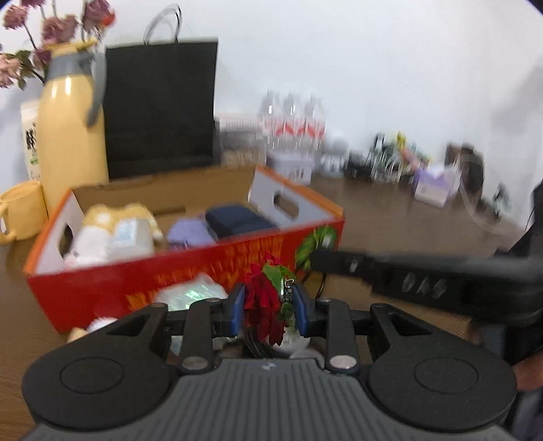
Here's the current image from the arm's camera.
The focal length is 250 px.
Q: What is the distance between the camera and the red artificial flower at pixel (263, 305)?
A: 13.0 cm.
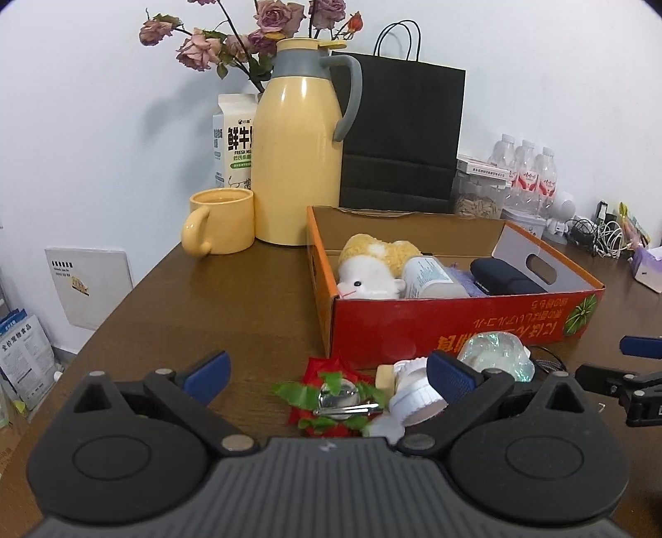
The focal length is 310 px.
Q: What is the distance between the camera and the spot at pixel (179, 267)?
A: 37.7 cm.
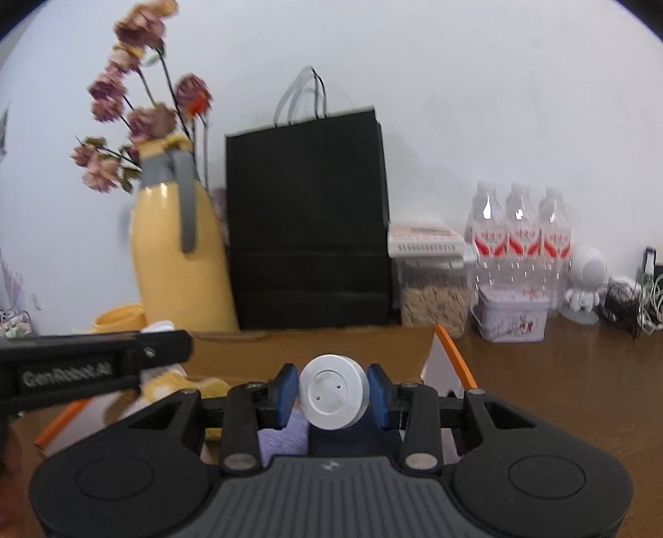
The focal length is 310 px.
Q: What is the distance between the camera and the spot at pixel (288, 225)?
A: 44.9 cm.
